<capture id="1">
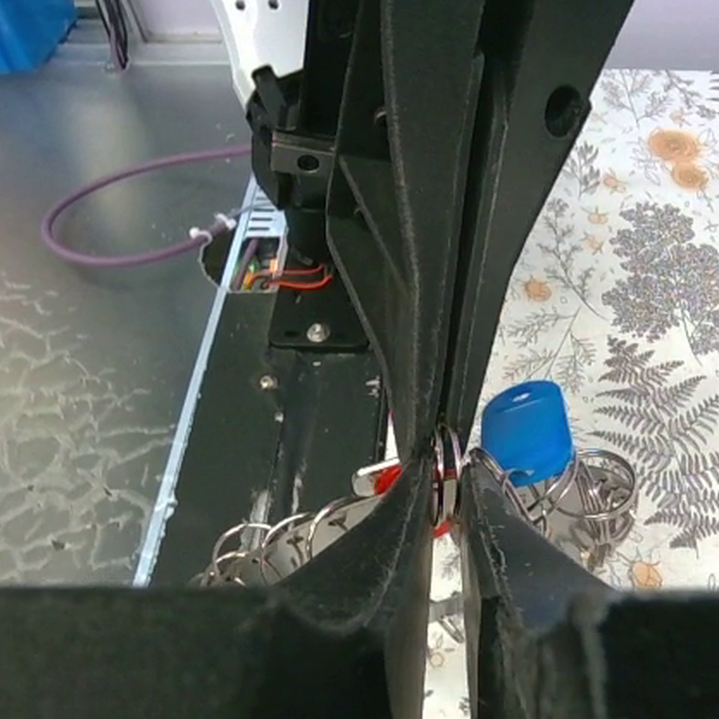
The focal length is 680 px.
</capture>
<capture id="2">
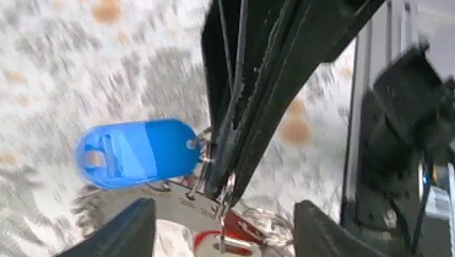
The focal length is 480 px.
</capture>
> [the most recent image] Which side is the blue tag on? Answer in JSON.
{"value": "left"}
